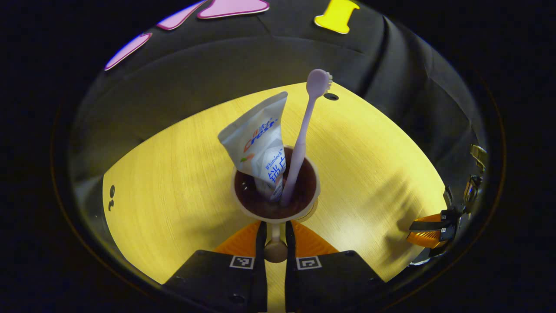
which is deeper point (221, 107) or point (359, 143)
point (221, 107)
Tell me which of point (195, 151) and point (245, 82) is more distant from the lens.
point (245, 82)
Find the depth of point (336, 162). (Unit: mm) Digits only.
270
Would you say point (293, 226) is behind point (200, 146), depth-wise, from the camera's view? (Y/N)
N
Distance between point (293, 226) and point (221, 107) please
(Unit: mm) Digits only.
404
